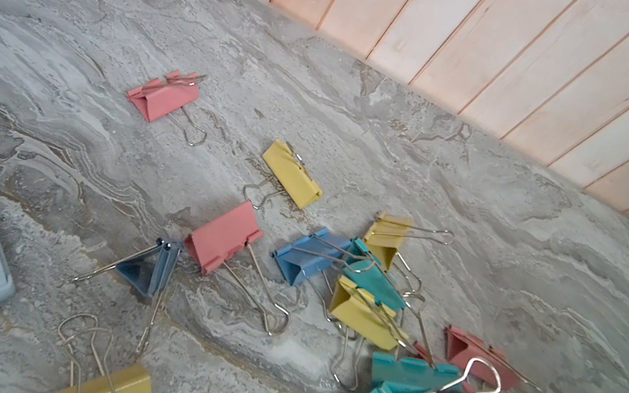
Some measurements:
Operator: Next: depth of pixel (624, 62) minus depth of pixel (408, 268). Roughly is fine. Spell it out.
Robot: Fifteen centimetres
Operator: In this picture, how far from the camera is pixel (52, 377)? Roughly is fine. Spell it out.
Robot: Seventeen centimetres
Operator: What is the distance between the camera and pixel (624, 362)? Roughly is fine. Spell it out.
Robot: Forty centimetres
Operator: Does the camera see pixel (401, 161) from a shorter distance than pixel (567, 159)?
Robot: Yes
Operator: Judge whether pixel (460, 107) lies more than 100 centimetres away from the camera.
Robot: No
